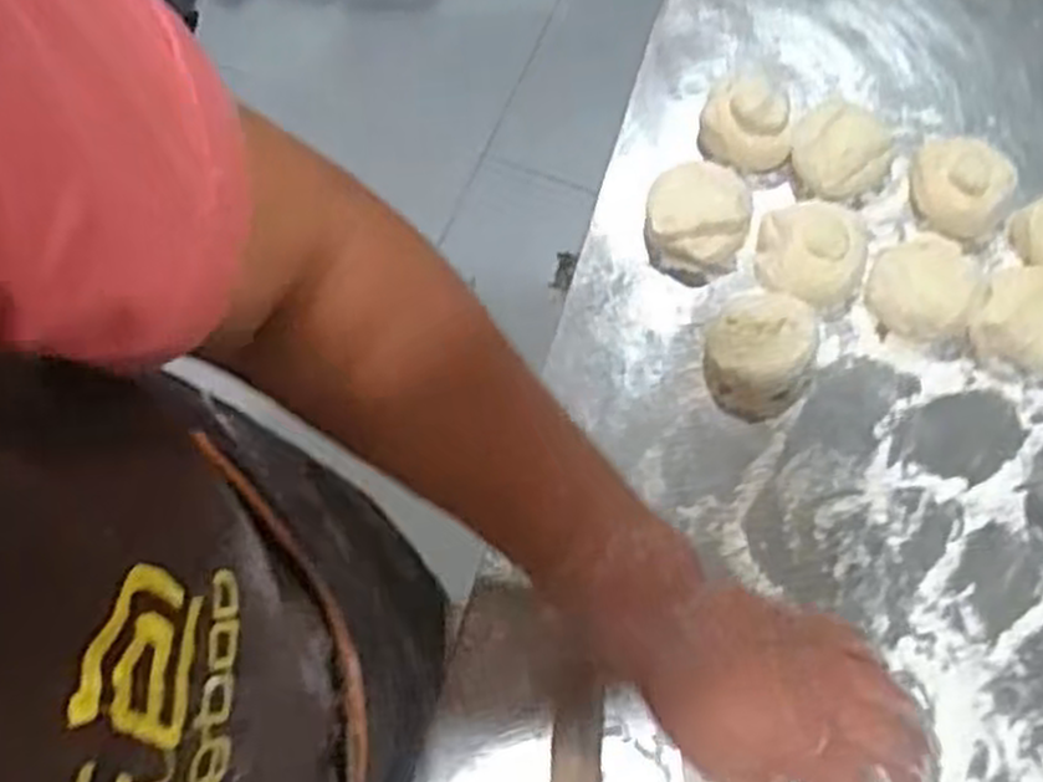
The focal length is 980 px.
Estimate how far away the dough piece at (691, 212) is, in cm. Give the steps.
Endpoints: (697, 160), (697, 276)
True size ~ 6.6 cm
Size in the image = 276 - 160 = 116 px
Depth = focal length * true size / size in the image = 980 * 6.6 / 116 = 55.8 cm
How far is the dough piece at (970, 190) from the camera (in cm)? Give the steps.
Endpoints: (909, 183), (1017, 183)
True size ~ 6.0 cm
Size in the image = 1017 - 909 = 108 px
Depth = focal length * true size / size in the image = 980 * 6.0 / 108 = 54.4 cm
